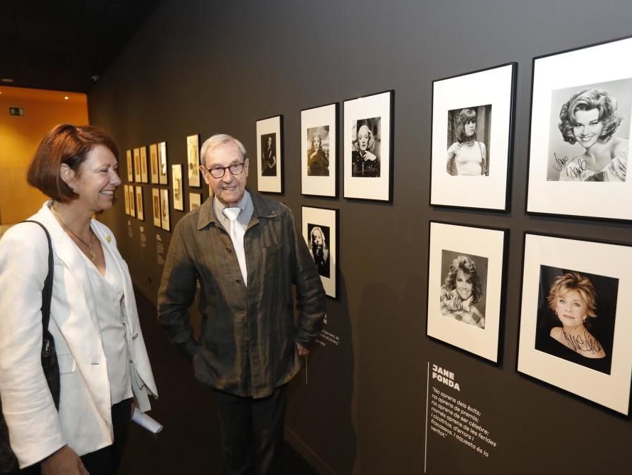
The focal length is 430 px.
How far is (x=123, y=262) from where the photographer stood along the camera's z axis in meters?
1.73

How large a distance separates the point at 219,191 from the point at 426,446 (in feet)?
4.94

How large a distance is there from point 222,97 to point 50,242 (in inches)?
103

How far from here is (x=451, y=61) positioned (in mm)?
1670

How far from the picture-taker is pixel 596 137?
123 cm

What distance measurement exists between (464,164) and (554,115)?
1.20 ft

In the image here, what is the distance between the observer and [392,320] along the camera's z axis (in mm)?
2116

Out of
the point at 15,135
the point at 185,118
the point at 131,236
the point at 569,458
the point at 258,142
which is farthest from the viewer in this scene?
the point at 15,135

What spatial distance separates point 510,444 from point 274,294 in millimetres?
1142

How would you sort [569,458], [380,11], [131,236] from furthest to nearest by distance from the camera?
[131,236], [380,11], [569,458]

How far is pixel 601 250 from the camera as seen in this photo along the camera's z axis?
1245 millimetres

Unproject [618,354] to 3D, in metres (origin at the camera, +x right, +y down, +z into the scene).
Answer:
(0.89, 0.34, 1.24)

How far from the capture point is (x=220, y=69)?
144 inches

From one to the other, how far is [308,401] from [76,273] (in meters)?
1.94

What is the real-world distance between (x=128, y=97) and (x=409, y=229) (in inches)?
255

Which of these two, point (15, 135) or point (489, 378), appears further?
point (15, 135)

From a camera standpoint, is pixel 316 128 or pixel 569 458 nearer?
pixel 569 458

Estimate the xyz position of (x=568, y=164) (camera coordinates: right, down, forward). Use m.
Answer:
(0.78, -0.23, 1.30)

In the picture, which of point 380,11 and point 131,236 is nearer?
point 380,11

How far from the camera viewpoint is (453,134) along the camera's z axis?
5.43 feet

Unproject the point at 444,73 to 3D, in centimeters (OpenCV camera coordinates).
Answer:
(52, -65, 170)

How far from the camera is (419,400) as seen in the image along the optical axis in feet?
6.53

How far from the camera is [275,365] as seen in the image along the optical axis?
2033mm
